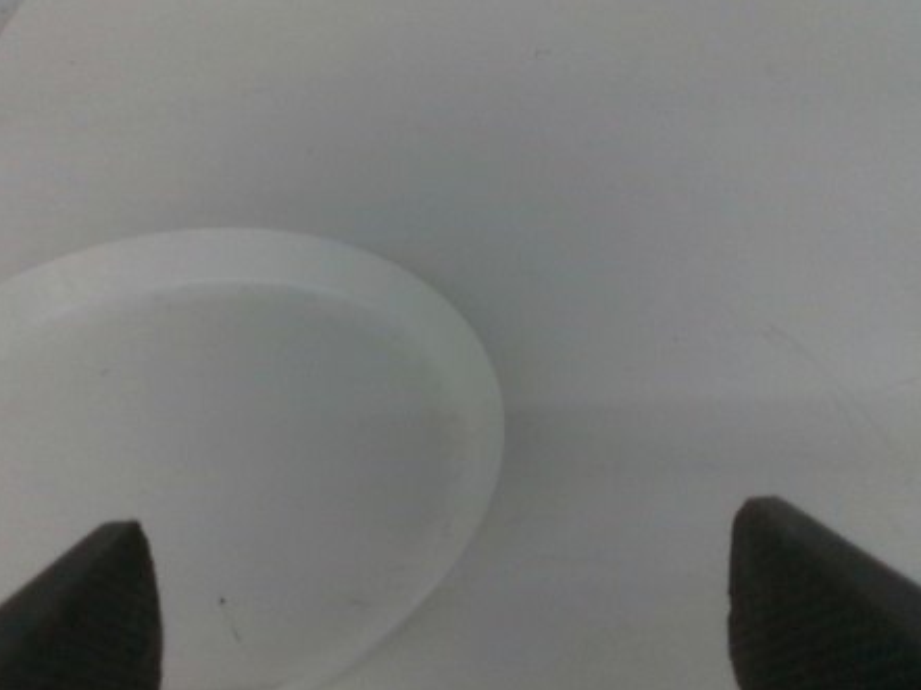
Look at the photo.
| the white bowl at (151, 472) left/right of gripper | left |
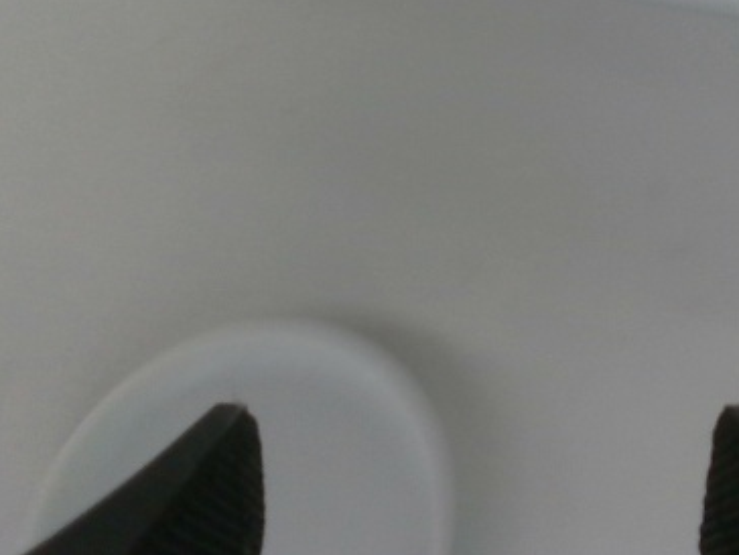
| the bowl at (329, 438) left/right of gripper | left |
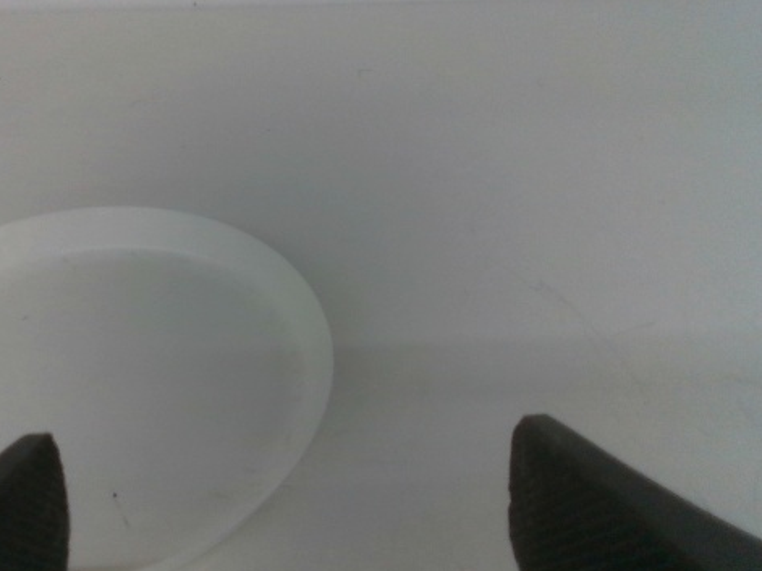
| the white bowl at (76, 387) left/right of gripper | left |
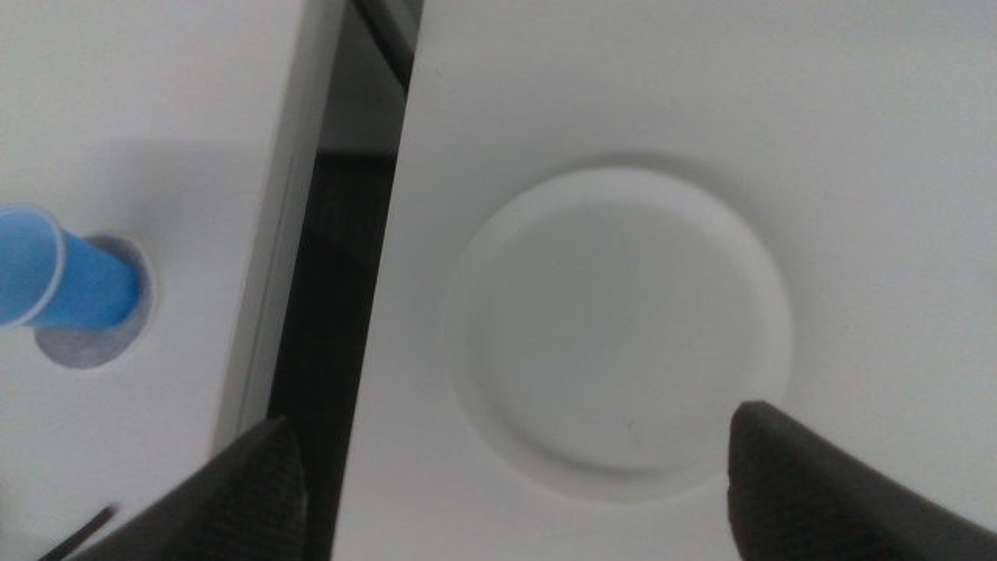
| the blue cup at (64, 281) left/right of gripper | left |
